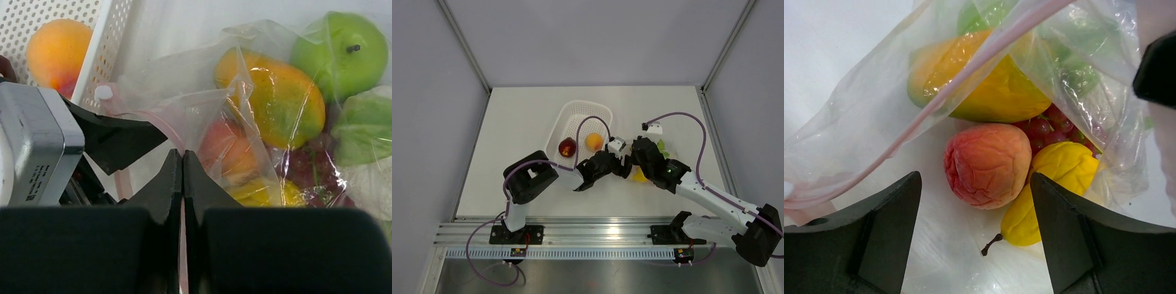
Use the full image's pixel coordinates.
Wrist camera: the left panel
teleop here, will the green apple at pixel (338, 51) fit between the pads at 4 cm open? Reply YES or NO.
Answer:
NO
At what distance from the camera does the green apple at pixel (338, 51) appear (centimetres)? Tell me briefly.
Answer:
Looks like 24.3 cm.
